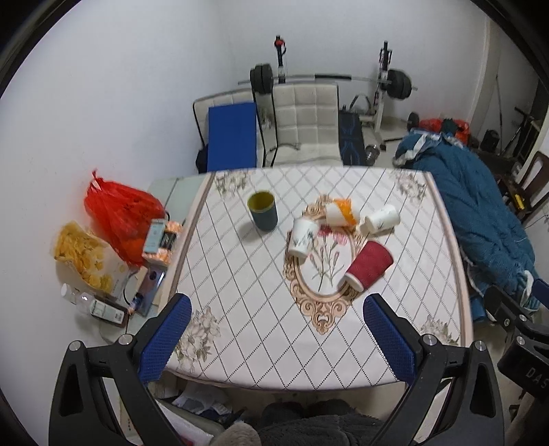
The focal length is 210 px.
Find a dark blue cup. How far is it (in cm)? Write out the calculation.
Position in the image: (261, 205)
Edge pixels: (257, 192), (272, 230)
Size in the image = √((272 - 257)² + (230 - 192)²) = 41 px
Physical size ≈ 11.0 cm
Distance from the camera = focal length · physical size / size in the image = 210 · 11.0 / 41 = 56.3 cm
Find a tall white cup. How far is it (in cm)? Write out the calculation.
Position in the image: (305, 230)
Edge pixels: (297, 257), (308, 218)
Size in the image = √((308 - 297)² + (257 - 218)²) = 41 px
Physical size ≈ 9.9 cm
Distance from the camera = focal length · physical size / size in the image = 210 · 9.9 / 41 = 50.7 cm
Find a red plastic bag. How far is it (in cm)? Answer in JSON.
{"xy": [123, 211], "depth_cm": 50.6}
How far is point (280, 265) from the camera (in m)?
0.531
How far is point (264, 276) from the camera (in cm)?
51.9
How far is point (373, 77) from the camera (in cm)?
155.3
